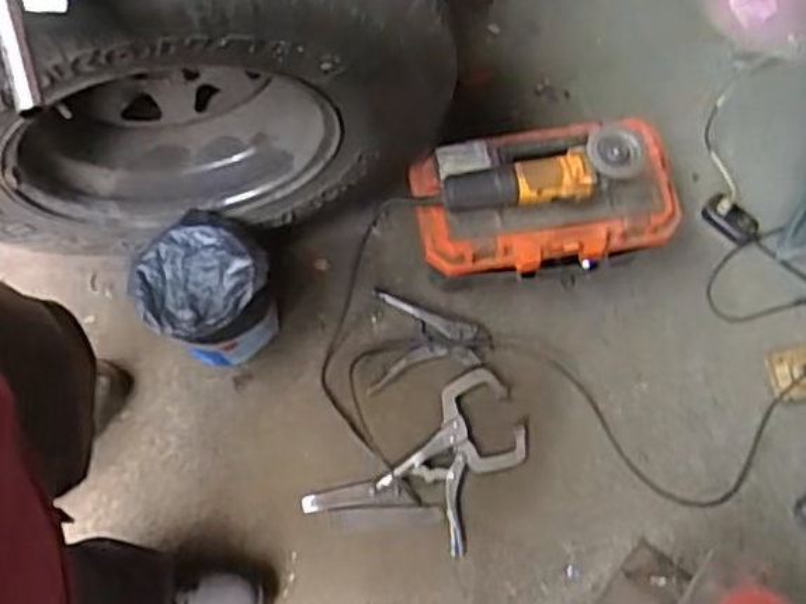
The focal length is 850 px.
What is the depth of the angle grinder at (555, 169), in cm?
116.7
